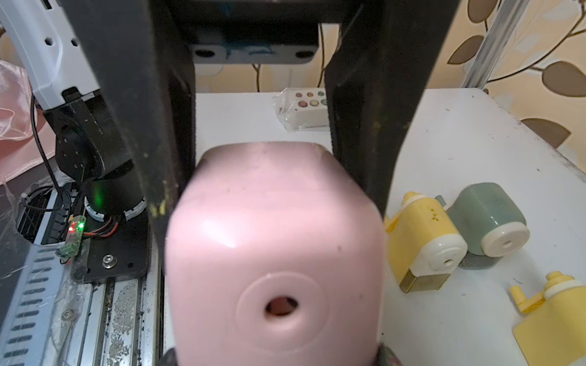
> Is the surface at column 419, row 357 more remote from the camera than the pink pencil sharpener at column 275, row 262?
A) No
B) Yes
B) Yes
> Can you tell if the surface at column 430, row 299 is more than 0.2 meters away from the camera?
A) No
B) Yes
B) Yes
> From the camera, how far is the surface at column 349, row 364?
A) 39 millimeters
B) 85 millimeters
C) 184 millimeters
B) 85 millimeters
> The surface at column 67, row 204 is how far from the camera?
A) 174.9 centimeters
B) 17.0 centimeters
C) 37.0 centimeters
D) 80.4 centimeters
C) 37.0 centimeters
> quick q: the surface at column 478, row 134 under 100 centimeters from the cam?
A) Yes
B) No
A) Yes
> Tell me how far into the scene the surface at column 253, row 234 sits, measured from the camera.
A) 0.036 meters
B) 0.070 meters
B) 0.070 meters
